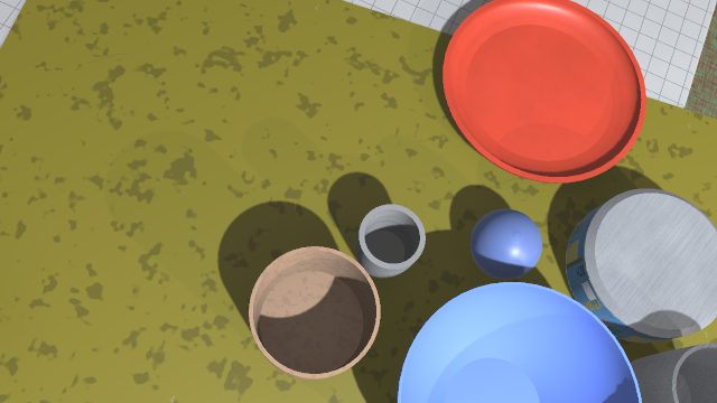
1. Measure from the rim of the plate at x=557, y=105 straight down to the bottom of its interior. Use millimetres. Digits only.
10
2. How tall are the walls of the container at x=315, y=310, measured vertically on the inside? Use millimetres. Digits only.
44
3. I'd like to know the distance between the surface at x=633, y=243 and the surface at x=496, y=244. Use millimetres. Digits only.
78
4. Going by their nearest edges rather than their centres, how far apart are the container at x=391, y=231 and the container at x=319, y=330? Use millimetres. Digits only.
8
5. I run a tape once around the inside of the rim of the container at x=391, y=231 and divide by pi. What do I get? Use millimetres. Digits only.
30
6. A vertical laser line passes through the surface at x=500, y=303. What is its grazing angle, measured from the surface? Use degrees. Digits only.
30
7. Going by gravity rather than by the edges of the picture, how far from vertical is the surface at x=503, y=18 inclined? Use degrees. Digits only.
68
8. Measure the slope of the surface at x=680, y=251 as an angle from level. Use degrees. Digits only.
0
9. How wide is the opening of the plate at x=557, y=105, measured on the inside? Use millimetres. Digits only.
124
